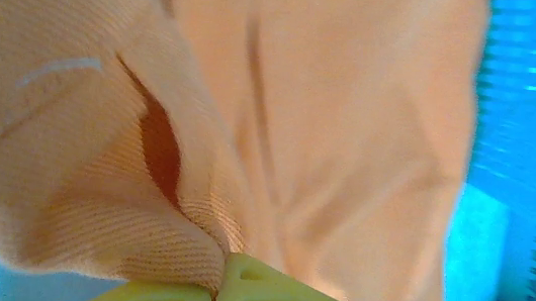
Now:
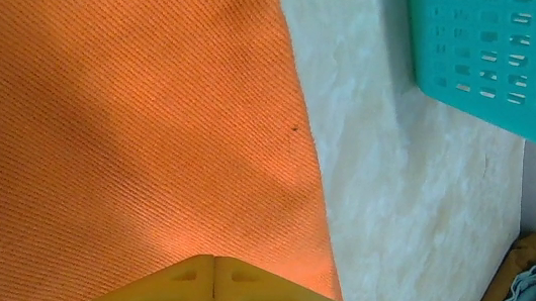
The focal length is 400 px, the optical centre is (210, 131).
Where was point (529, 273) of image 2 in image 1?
out of view
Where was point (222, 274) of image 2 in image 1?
on the gripper
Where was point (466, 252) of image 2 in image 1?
[452, 299]
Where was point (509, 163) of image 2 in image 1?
[493, 236]
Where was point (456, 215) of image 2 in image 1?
[449, 262]
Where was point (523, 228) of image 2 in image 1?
out of view
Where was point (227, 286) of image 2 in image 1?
on the gripper
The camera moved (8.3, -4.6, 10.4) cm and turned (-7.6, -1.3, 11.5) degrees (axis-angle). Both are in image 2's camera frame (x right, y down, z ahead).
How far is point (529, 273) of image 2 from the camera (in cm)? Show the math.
Match in image 1: out of view, so can't triangulate
Depth by eye: about 51.0 cm
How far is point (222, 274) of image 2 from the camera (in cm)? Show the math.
Match in image 1: it moves with the camera, so can't triangulate
Depth by eye: about 8.1 cm
